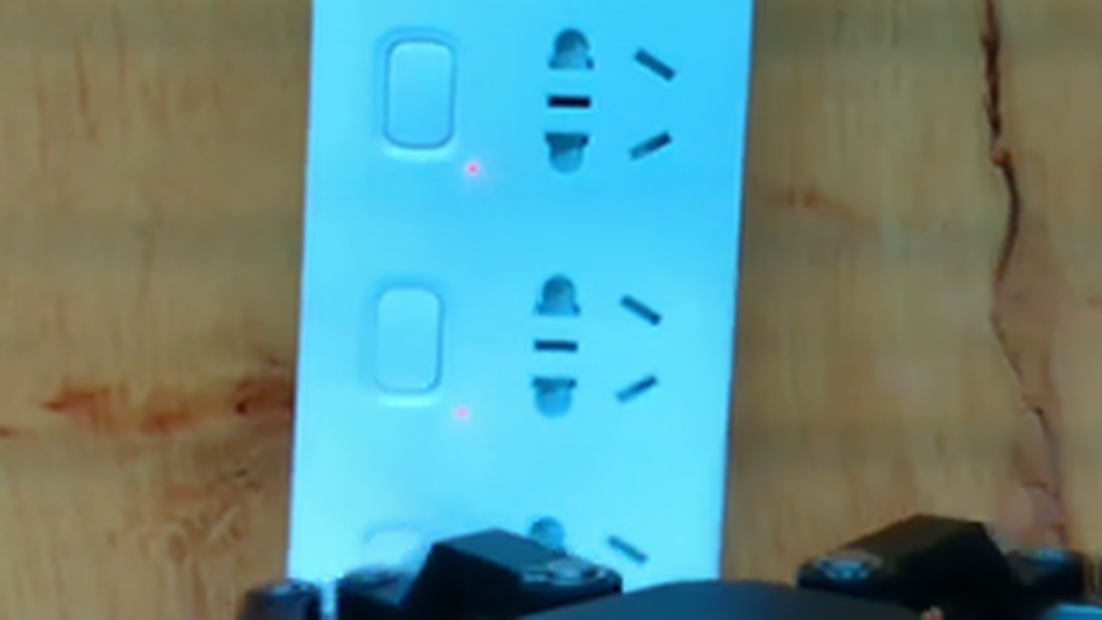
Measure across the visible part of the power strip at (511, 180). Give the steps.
True size ≈ 7.2 cm
Opposite edges: (309, 171), (739, 191)
Apparent size = sqrt((739 - 309)^2 + (191 - 171)^2) = 430 px
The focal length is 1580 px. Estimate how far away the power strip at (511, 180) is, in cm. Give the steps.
Depth = focal length * true size / apparent size = 1580 * 7.2 / 430 = 26.5 cm
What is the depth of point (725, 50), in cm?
26.8
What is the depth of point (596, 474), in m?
0.27
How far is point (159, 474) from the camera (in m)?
0.30
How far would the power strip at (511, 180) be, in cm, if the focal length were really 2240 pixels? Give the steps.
Depth = focal length * true size / apparent size = 2240 * 7.2 / 430 = 37.5 cm
